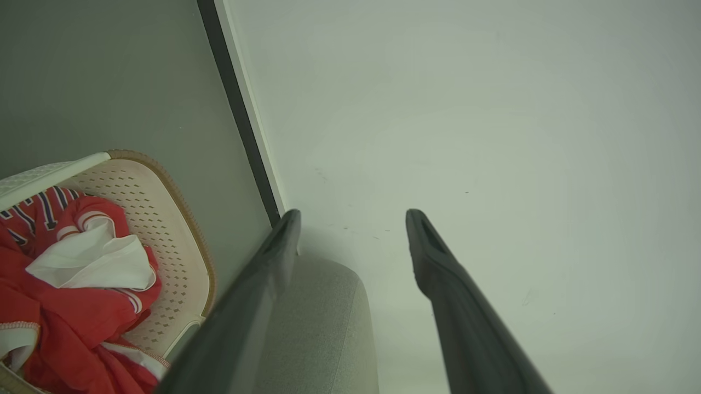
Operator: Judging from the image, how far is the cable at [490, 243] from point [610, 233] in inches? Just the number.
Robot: not in the image
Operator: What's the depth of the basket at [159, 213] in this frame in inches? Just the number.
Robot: 15.0
